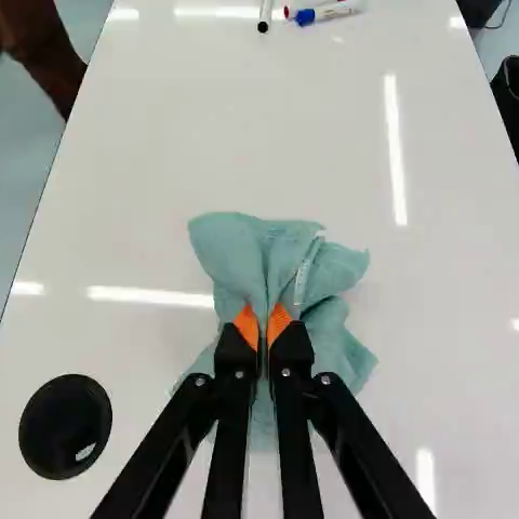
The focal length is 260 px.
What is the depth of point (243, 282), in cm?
18.7
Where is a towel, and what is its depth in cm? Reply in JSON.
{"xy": [283, 260], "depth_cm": 19.7}
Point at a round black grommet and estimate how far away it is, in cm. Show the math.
Pixel: (65, 427)
Endpoints: (65, 374), (65, 479)
Size in pixels = 479 - 374 = 105 px
Actual size: about 9.0 cm
Depth = focal length * actual size / size in pixels = 260 * 9.0 / 105 = 22.3 cm
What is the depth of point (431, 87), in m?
0.36
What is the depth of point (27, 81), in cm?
146.5
